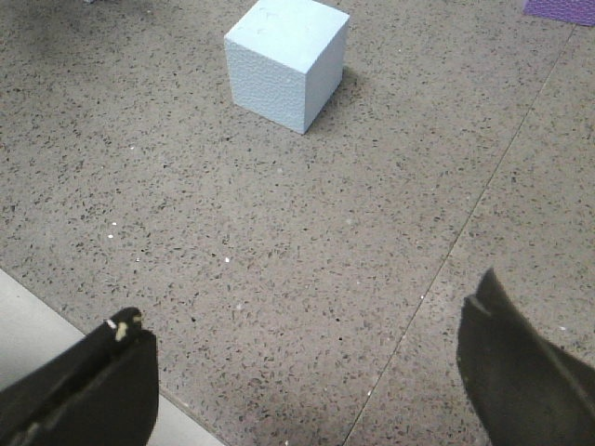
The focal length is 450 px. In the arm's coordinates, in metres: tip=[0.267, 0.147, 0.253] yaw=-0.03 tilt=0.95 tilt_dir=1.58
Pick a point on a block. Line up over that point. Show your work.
Block: at (285, 46)
Where the gripper would land: (319, 423)
Error right in the picture ≈ -0.008 m
Error up in the picture ≈ 0.201 m
Picture right, in the arm's axes = (cos(yaw), sin(yaw)) = (cos(-0.03), sin(-0.03)) = (1.000, -0.030)
Picture up, in the arm's axes = (-sin(yaw), cos(yaw)) = (0.030, 1.000)
Move = error right × picture right + error up × picture up = -0.008 × (1.000, -0.030) + 0.201 × (0.030, 1.000) = (-0.002, 0.201) m
Goal = tip + move = (0.267, 0.147) + (-0.002, 0.201) = (0.265, 0.348) m
Length of the move = √((-0.002)² + 0.201²) = 0.201 m
Lined up to begin with (within 0.02 m)? 0.201 ≥ 0.02, so no
